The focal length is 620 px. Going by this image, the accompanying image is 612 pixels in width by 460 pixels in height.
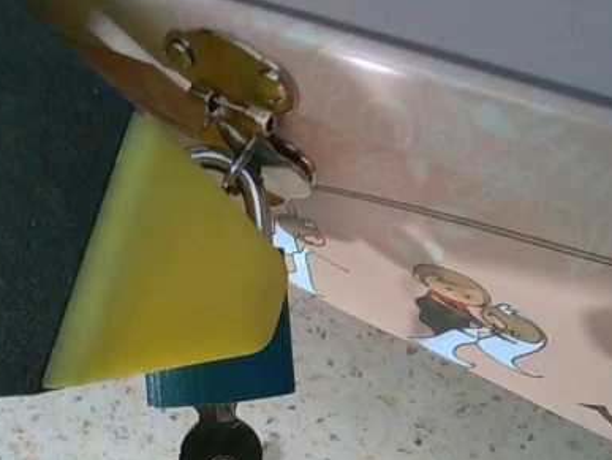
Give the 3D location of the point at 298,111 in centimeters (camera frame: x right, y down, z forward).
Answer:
(-0.1, -1.7, 9.2)

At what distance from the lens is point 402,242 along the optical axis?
0.108 m

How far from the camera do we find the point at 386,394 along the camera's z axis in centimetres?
19.1

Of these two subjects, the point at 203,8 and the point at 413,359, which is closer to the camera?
the point at 203,8

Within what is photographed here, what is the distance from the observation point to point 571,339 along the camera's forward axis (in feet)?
0.353

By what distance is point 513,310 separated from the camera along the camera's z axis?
0.109m

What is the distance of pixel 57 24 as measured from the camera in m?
0.104

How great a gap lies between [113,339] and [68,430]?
0.163 m

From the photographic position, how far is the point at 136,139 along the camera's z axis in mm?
72

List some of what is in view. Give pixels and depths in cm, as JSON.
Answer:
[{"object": "padlock", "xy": [217, 369], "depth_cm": 9.5}, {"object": "pink box", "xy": [546, 253], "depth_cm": 9.2}, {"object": "brass clasp", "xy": [226, 70], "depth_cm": 9.1}, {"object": "key", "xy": [217, 454], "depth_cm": 10.0}]

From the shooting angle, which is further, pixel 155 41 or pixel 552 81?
pixel 155 41

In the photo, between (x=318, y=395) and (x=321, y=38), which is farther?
(x=318, y=395)

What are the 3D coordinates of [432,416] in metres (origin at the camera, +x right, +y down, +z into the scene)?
(0.037, 0.056, 0.186)

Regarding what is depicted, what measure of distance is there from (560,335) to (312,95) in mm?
60

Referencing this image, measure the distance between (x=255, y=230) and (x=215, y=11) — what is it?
0.098 ft

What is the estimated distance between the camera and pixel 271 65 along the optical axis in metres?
0.086

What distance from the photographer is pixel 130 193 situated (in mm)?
71

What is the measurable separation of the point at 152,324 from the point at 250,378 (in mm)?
25
